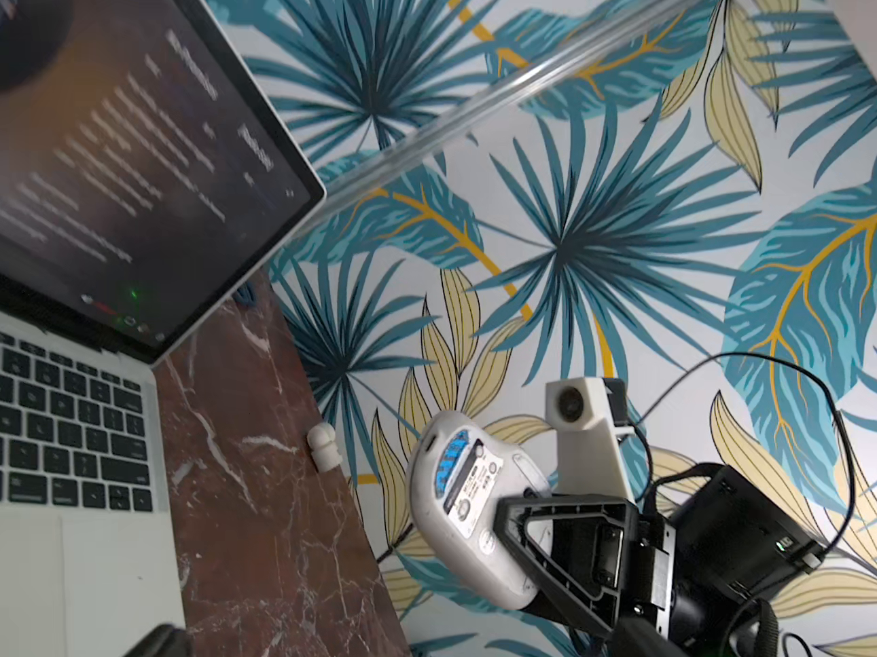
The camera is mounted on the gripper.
which direction should the robot hand go, and how much, to face the silver laptop at (x=30, y=172) straight on
Measure in cm. left: 20.3 cm / up: 7.1 cm
By how much should the gripper move forward to bring its tips level with the silver laptop at (x=30, y=172), in cm? 21.1 cm
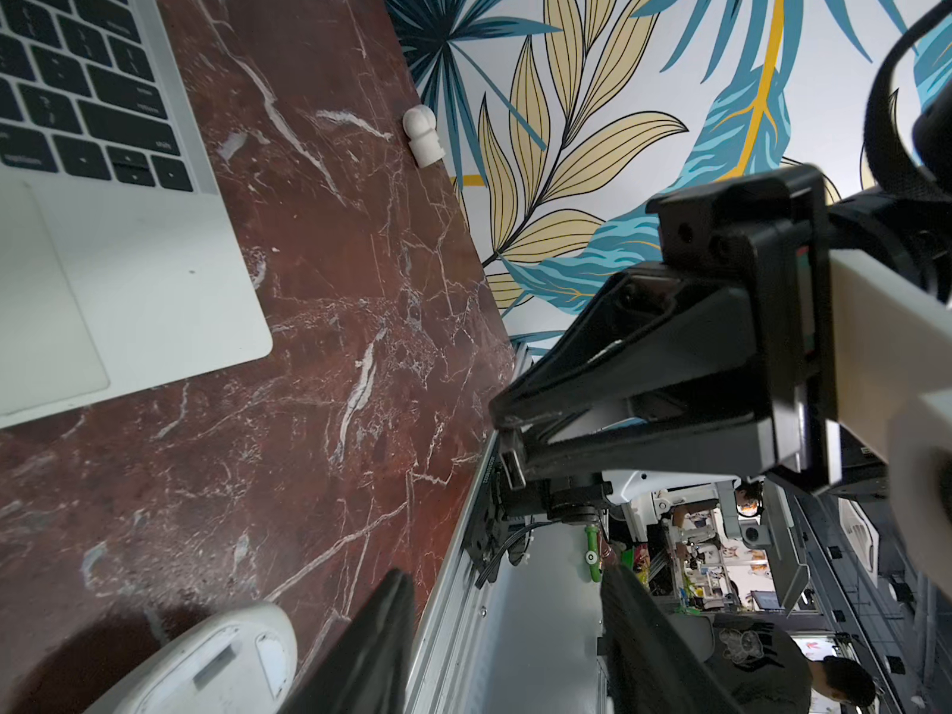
which direction should the robot hand go, and how much, to face the silver laptop at (x=97, y=298) straight on
Measure in cm. left: 18.3 cm / up: 2.9 cm
By how much should the gripper move forward to bring its tips level with the silver laptop at (x=97, y=298), in cm? 10.8 cm
